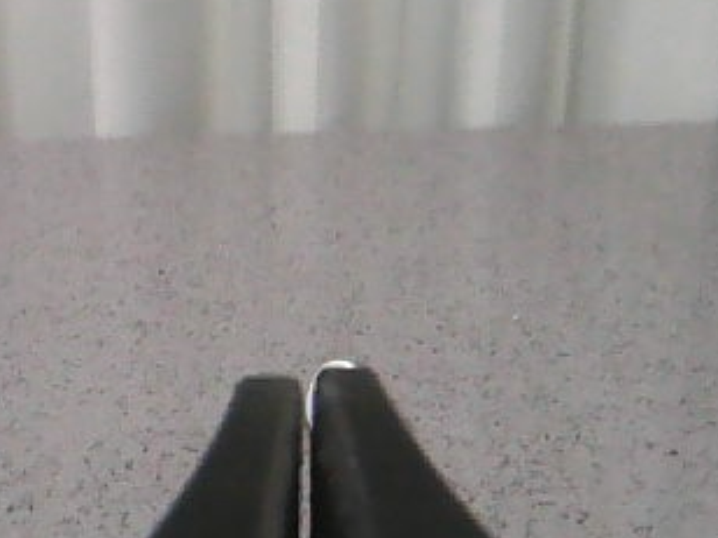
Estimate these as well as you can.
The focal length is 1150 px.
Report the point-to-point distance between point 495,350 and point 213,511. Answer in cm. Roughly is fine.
42 centimeters

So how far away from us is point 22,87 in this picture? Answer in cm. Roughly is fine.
76 centimeters

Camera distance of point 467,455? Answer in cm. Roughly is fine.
44 centimeters

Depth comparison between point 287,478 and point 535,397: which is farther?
point 535,397

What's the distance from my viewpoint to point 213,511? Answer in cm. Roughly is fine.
9 centimeters

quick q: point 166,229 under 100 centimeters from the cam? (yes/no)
yes

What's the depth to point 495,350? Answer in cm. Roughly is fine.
51 centimeters

